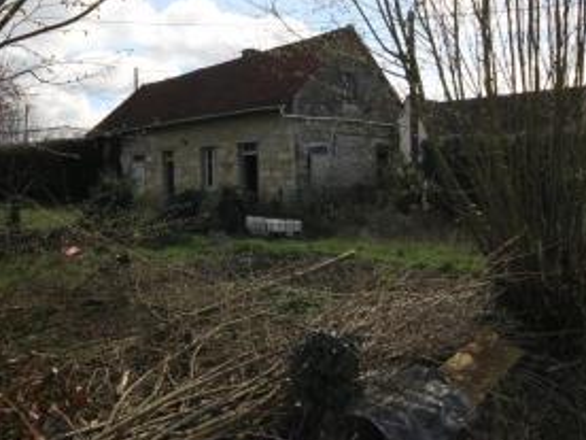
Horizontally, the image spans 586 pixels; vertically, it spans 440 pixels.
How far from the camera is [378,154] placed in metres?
22.5

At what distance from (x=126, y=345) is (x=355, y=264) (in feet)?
15.2

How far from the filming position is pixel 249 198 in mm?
20422

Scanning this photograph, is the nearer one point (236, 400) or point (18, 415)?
point (18, 415)

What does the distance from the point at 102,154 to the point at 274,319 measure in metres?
21.8

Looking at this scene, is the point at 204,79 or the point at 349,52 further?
the point at 204,79

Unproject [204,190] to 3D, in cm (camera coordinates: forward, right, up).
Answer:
(2410, -258, 88)

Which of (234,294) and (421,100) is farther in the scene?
(421,100)

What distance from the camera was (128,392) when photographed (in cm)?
367

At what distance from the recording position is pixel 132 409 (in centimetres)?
349

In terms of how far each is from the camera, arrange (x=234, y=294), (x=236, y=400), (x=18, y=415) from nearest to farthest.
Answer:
1. (x=18, y=415)
2. (x=236, y=400)
3. (x=234, y=294)

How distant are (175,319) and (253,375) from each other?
2.06ft

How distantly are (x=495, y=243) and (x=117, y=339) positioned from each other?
3016 mm

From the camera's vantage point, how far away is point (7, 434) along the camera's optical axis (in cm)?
324

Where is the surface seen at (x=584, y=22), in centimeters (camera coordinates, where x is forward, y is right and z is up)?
(582, 206, 140)

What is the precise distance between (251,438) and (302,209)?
1572 centimetres

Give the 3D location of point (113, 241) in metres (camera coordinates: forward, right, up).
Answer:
(5.54, -1.21, -0.14)

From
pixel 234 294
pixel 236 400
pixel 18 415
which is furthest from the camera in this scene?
pixel 234 294

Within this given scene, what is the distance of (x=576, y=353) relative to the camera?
19.1 feet

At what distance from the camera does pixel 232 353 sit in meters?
4.35

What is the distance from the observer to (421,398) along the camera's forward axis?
4.09 m

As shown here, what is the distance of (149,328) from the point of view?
4.47 m

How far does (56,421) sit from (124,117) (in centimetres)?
2610
